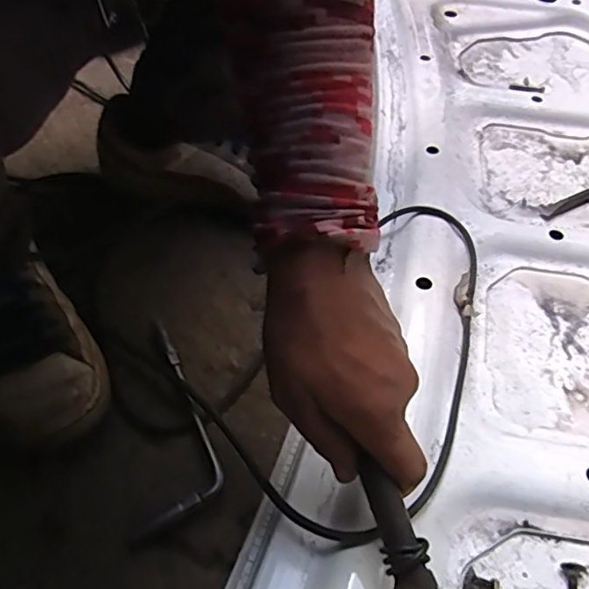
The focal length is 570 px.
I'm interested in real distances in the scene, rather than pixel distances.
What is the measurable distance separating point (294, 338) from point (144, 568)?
8.12 inches

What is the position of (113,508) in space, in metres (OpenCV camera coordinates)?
(-0.124, 0.147, 0.408)

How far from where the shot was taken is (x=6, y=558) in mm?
380

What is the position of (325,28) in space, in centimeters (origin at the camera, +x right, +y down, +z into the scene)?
(1.5, -12.5, 26.7)

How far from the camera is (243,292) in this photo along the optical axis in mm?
534

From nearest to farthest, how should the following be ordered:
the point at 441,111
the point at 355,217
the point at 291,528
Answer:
the point at 355,217 < the point at 291,528 < the point at 441,111

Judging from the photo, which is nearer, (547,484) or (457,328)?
(547,484)

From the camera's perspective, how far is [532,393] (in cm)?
45.3

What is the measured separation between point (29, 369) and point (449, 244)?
1.198 feet

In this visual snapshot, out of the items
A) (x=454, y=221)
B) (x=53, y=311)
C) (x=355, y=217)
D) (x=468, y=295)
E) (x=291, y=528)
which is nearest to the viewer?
(x=355, y=217)

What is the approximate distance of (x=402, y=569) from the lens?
0.29 m

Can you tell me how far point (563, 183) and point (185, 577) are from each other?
1.801ft

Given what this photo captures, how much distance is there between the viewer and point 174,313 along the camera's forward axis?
516 mm

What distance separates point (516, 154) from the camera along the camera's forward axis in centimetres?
66.4

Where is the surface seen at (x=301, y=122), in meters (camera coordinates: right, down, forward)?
(0.004, -0.083, 0.274)

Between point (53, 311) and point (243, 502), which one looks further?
point (53, 311)

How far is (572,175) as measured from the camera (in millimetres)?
640

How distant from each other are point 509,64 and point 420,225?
16.77 inches

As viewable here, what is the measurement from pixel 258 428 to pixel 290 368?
6.54 inches

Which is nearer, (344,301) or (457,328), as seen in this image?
(344,301)

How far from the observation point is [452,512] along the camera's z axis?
14.85 inches

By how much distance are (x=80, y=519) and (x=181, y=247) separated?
25.6 centimetres

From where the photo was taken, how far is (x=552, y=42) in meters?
0.83
